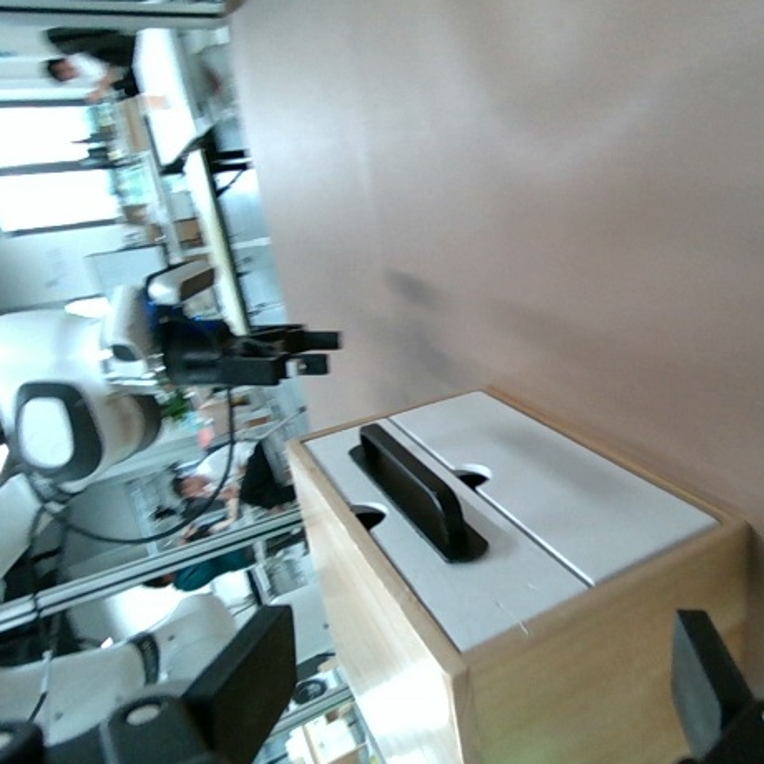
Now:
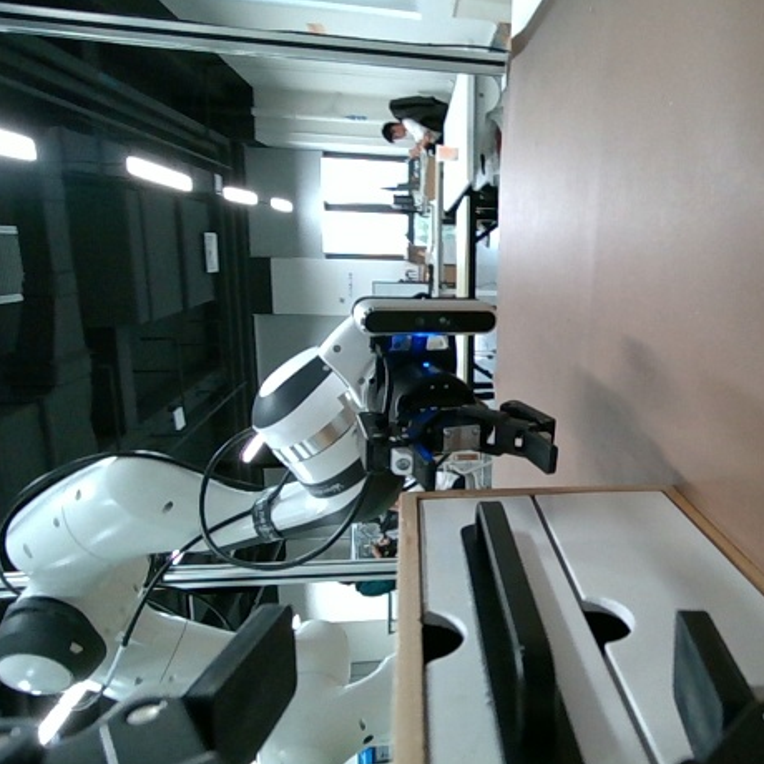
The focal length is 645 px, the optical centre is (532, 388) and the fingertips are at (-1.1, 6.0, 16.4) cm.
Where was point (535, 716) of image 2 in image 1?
[454, 529]
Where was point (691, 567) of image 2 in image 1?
[516, 432]
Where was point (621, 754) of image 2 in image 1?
[506, 533]
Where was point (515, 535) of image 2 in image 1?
[396, 440]
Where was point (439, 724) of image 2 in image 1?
[394, 554]
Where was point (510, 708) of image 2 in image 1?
[437, 531]
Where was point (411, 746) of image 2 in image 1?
[384, 567]
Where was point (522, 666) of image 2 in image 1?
[439, 504]
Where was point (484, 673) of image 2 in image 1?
[409, 523]
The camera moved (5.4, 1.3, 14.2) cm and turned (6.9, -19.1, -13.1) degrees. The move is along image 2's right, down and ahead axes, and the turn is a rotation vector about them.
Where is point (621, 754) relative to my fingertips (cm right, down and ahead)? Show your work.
In image 1: (506, 533)
Lens distortion: small
Corrected for the turn = (506, 533) rotated by (-6.9, 19.1, 13.1) degrees = (683, 639)
Shift in y = 639 − 754 = -115 px
Pixels from centre = 639 − 388 = 251 px
Depth = (focal length × move down − pixels from centre × move ahead) / shift = (645 × 1.3 − 251 × 14.2) / (-115) = (838.5 − 3564.2) / (-115) = -2725.7 / (-115) = 23.7 cm
Right of the camera ≈ 3.3 cm
Down from the camera ≈ 13.6 cm
From the fingertips = (right, down, depth) − fingertips = (3.3, 13.6, 23.7) − (-1.1, 6.0, 16.4) = (4.4, 7.6, 7.3) cm
If I closed now, would that point be between the fingertips? no
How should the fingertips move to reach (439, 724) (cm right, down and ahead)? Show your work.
In image 1: (394, 554)
Lens distortion: small
Corrected for the turn = (394, 554) rotated by (-6.9, 19.1, 13.1) degrees = (565, 623)
Shift in x = 565 − 439 = 126 px
Pixels from centre = 565 − 532 = 33 px
Depth = (focal length × move right − pixels from centre × move ahead) / shift = (645 × 5.4 − 33 × 14.2) / 126 = (3483 − 468.6) / 126 = 3014.4 / 126 = 23.9 cm
Right of the camera ≈ -3.5 cm
Down from the camera ≈ 12.6 cm
From the fingertips = (right, down, depth) − fingertips = (-3.5, 12.6, 23.9) − (-1.1, 6.0, 16.4) = (-2.4, 6.6, 7.5) cm
If I closed now, would that point be between the fingertips? no
